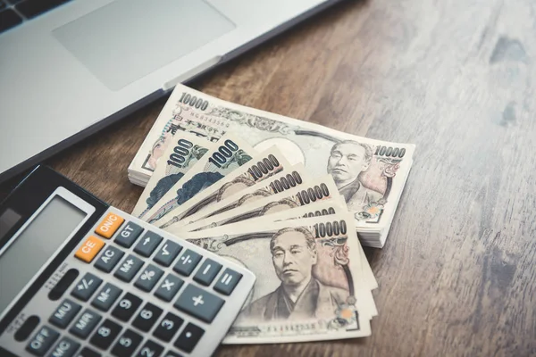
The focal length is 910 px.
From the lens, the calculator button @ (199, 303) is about 19.5 inches away.
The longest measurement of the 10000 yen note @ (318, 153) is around 6.1 inches.
